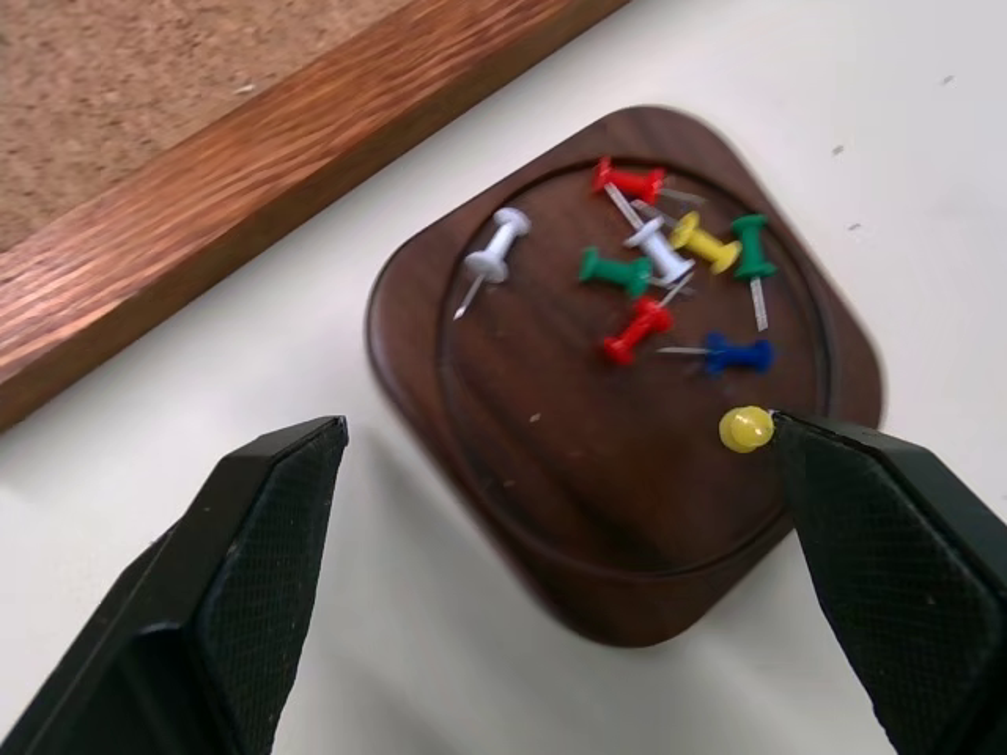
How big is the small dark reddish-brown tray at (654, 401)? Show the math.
True size ≈ 8.9 cm
Opposite edges: (495, 184), (764, 552)
Size in pixels = √((764 − 495)² + (552 − 184)²) = 456 px
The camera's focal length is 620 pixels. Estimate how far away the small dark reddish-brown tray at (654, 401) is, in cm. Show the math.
Distance = focal length × true size ÷ size in pixels = 620 × 8.9 ÷ 456 = 12.1 cm
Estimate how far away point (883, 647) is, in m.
0.07
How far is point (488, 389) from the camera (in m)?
0.12
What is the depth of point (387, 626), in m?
0.11
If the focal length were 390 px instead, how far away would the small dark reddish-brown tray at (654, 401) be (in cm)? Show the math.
Distance = focal length × true size ÷ size in pixels = 390 × 8.9 ÷ 456 = 7.6 cm
